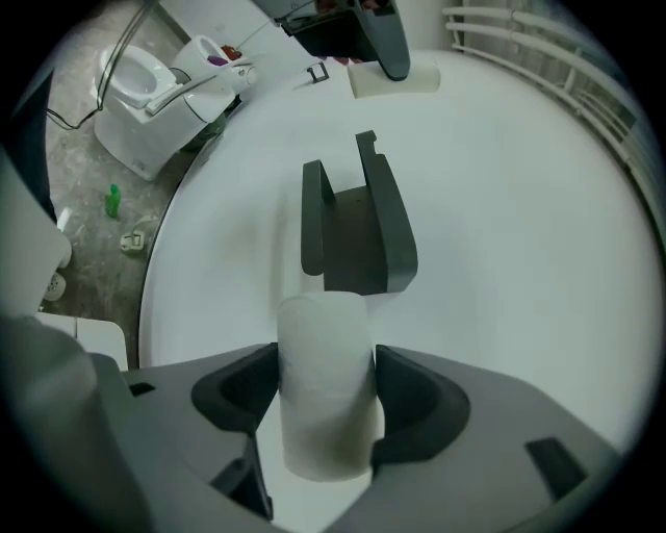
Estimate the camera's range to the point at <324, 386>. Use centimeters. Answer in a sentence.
From the viewpoint of this photo, the point at <324, 386> is 7.2cm away.
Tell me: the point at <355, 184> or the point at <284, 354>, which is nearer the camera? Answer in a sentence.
Of the two, the point at <355, 184> and the point at <284, 354>, the one nearest the camera is the point at <284, 354>.
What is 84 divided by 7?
84 divided by 7 is 12.
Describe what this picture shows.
A fisheye view shows a gripper grasping a white roll over a white surface with a dark open holder and another pale roll, while a white toilet stands on the grey floor in the background.
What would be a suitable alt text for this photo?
A gripper holds a white roll above a white table with a dark U-shaped holder on it.
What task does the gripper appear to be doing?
It seems to be moving a white roll, perhaps to put it in the dark holder on the table.
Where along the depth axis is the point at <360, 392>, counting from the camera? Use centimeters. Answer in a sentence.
The estimated depth of the point at <360, 392> from the camera is 7.5cm.
